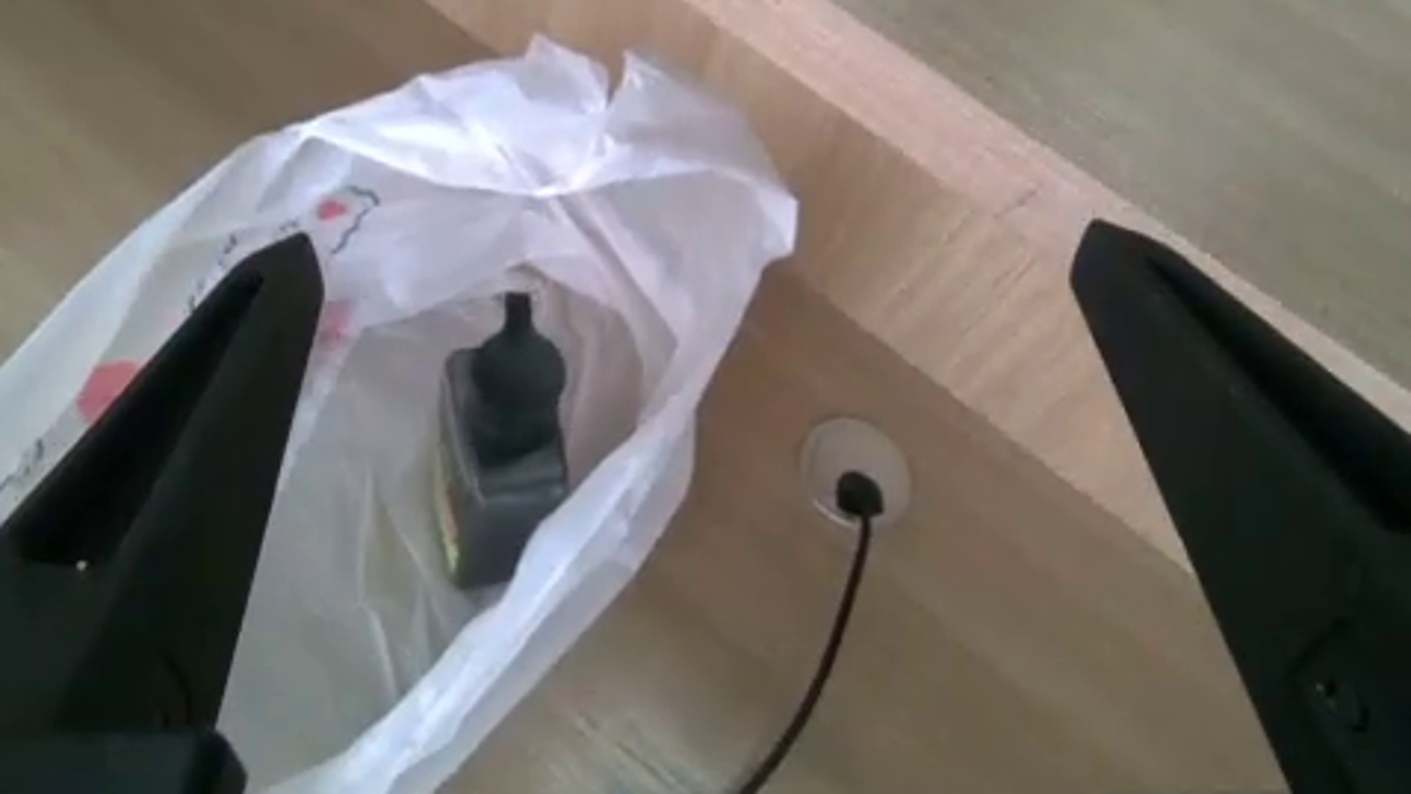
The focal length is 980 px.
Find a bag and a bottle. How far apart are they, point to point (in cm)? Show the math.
Bag: at (662, 190), depth ≈ 35.8 cm
Bottle: at (506, 376), depth ≈ 31.3 cm
Offset across the image ≈ 8.3 cm
Depth offset = 35.8 − 31.3 = 4.5 cm
Distance = √(offset across the image² + depth offset²) = √(8.3² + 4.5²) = 9.4 cm
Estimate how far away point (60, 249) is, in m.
0.443
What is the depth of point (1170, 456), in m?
0.100
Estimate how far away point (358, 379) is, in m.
0.440
